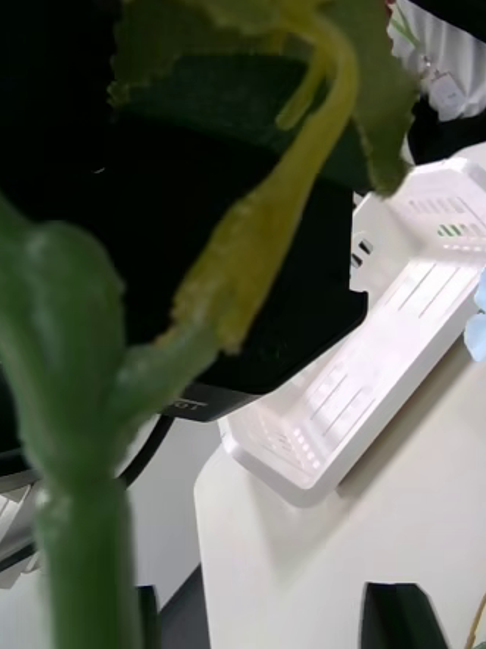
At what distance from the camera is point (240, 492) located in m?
0.779

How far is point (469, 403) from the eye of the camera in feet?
1.626

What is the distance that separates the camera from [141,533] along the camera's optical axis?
8.397 feet

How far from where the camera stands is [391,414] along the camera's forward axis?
21.31 inches

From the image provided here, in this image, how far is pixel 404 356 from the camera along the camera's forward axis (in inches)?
24.74

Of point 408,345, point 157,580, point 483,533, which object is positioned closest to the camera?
point 483,533

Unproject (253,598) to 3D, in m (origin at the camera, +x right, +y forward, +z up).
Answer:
(0.010, 0.579, -0.274)

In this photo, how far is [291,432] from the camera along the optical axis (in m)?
0.741

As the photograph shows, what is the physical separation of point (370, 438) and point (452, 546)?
145mm

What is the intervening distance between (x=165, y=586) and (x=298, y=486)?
235.6cm

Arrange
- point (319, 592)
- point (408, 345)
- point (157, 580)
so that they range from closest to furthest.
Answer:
point (319, 592), point (408, 345), point (157, 580)

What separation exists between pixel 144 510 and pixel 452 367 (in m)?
2.227

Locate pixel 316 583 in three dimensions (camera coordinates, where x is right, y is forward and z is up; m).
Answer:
(0.065, 0.510, -0.229)

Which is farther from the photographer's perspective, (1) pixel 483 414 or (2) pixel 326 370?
(2) pixel 326 370

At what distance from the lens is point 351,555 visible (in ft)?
1.618

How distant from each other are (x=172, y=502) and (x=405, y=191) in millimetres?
2154

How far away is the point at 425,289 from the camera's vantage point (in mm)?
689

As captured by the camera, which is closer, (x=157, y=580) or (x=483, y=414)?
(x=483, y=414)

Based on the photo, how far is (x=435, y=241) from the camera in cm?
72.8

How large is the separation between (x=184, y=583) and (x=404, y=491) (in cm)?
241.9

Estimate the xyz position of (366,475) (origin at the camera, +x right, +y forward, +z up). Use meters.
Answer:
(0.119, 0.556, -0.145)

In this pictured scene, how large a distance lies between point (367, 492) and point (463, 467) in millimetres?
111

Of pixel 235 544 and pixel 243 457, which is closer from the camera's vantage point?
pixel 243 457
